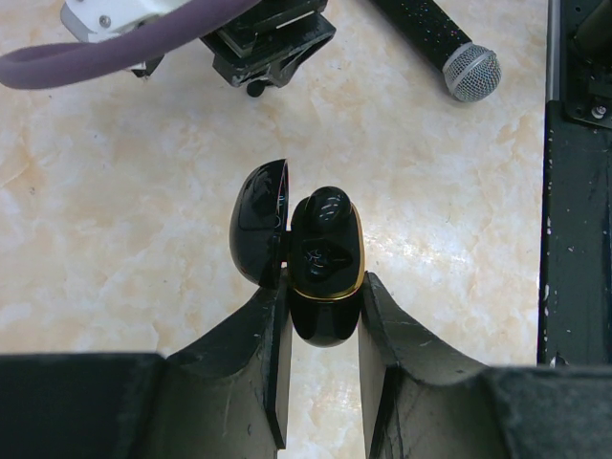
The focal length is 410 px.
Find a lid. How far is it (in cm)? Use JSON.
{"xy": [259, 210], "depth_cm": 11.7}
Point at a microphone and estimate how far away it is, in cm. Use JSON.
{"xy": [465, 61], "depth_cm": 37.9}
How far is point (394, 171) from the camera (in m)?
0.383
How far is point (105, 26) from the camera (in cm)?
21.3
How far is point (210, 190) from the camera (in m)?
0.351
